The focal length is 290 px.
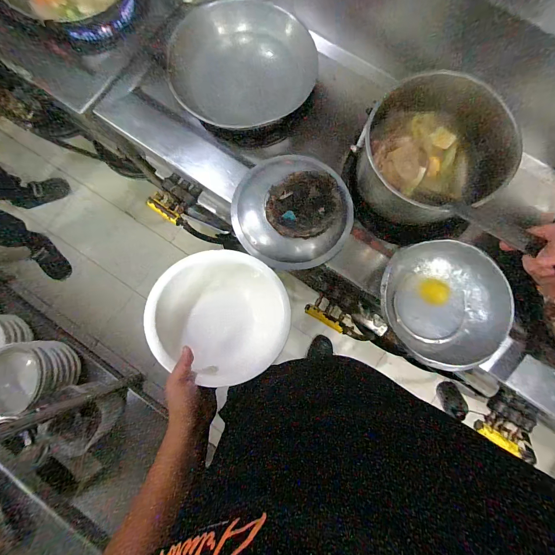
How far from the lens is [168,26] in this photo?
0.809 metres

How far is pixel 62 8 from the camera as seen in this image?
2.556ft

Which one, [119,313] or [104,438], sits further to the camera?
[119,313]

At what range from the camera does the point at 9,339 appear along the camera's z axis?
1043mm

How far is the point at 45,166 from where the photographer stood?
1.486 m

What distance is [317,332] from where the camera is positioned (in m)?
1.369

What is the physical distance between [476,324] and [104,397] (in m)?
1.198

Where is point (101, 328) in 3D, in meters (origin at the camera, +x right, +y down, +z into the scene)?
(-0.861, 0.248, 1.433)

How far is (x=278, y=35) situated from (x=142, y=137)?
16.30 inches

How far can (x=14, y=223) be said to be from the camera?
1259mm

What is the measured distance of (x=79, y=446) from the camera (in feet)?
3.102

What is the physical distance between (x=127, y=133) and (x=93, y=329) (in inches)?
40.31

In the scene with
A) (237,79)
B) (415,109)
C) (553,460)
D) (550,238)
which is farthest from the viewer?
(553,460)

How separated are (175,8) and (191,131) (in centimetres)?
35.0

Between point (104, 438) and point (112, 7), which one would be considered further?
point (104, 438)

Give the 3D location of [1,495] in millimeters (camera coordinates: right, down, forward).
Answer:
(-496, 391, 525)

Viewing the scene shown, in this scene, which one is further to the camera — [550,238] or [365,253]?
[365,253]

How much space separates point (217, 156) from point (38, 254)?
1111mm

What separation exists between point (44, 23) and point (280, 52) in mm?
658

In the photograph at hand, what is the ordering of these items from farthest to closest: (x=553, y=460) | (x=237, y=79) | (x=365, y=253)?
(x=553, y=460)
(x=365, y=253)
(x=237, y=79)

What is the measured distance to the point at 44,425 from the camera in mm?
930

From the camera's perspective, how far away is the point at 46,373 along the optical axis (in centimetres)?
100.9

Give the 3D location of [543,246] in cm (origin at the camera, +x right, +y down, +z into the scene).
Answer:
(31.2, -3.7, 34.3)
